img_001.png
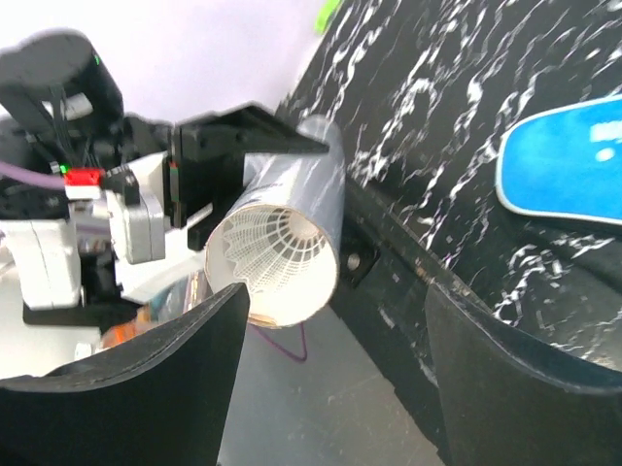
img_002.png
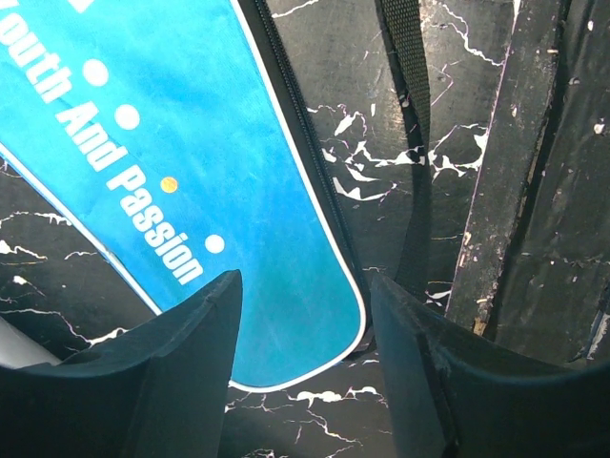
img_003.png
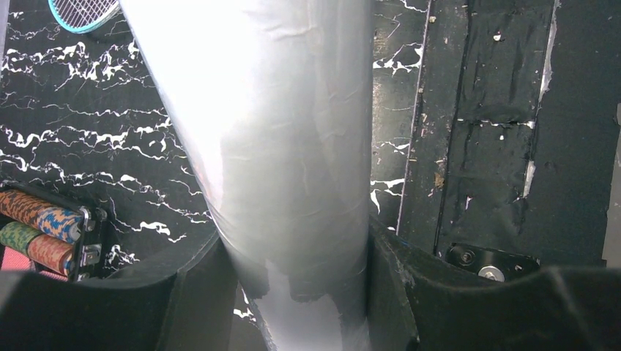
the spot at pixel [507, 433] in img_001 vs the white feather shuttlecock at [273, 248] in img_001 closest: the spot at pixel [507, 433] in img_001
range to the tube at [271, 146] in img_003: 75 mm
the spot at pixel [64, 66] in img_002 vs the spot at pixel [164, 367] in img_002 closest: the spot at pixel [164, 367] in img_002
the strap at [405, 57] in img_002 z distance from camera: 208 mm
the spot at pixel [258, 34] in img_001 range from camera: 710 mm
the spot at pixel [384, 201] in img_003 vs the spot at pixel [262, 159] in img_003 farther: the spot at pixel [384, 201] in img_003
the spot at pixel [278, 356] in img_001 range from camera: 661 mm
